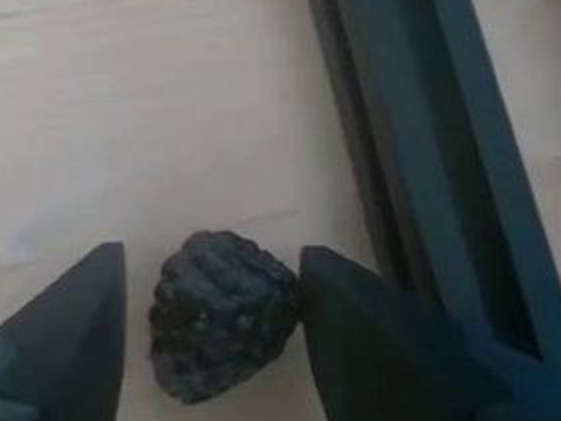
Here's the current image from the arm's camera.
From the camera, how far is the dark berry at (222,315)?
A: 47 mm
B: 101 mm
B: 101 mm
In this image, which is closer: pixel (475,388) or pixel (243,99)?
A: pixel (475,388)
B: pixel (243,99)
A: pixel (475,388)
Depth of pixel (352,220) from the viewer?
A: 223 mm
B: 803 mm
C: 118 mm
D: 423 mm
C: 118 mm
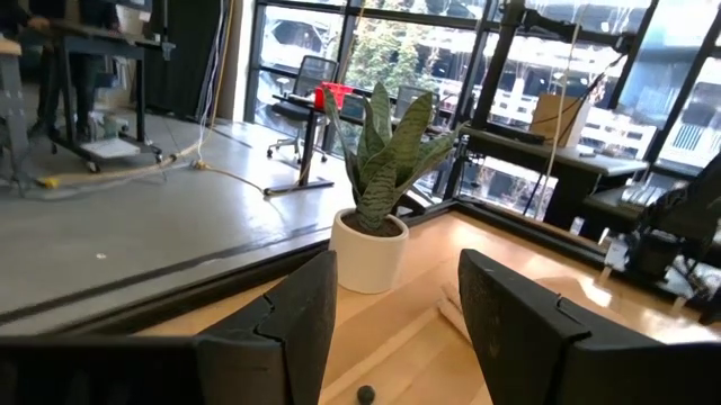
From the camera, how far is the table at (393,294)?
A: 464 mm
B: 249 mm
A: 464 mm
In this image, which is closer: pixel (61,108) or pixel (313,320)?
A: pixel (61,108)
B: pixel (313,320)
B: pixel (313,320)
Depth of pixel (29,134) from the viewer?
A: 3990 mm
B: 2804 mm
B: 2804 mm
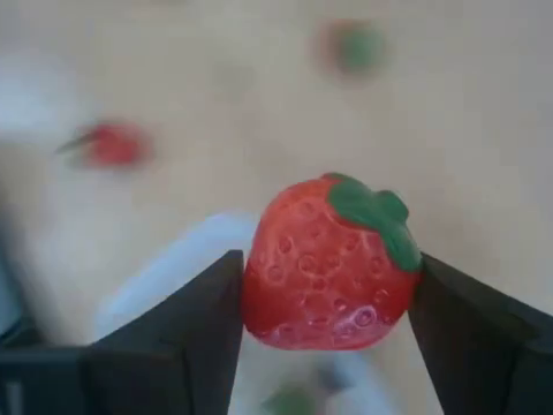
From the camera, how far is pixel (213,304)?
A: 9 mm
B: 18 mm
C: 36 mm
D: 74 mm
D: 74 mm
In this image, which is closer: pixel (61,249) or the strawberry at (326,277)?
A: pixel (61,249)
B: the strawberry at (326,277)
B: the strawberry at (326,277)
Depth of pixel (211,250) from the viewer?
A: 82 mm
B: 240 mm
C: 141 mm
B: 240 mm
